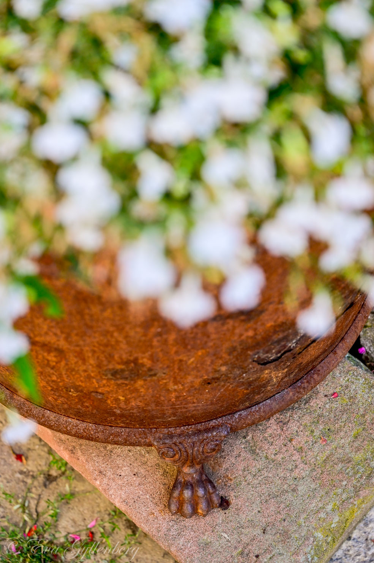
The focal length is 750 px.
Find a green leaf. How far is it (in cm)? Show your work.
Position in the image: (27, 378)
Opposite edges: (20, 356), (36, 403)
Span in pixels = sqrt((36 - 20)^2 + (403 - 356)^2) = 50 px
Physical span ≈ 3.5 cm
Depth = focal length * physical span / span in pixels = 750 * 3.5 / 50 = 52.5 cm
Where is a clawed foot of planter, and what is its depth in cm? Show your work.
Position in the image: (191, 469)
Opposite edges: (191, 432), (191, 516)
Span in pixels = 516 - 432 = 84 px
Physical span ≈ 10.3 cm
Depth = focal length * physical span / span in pixels = 750 * 10.3 / 84 = 92.0 cm
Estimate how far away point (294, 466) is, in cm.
101.2
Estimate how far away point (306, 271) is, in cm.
63.7
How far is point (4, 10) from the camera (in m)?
0.58
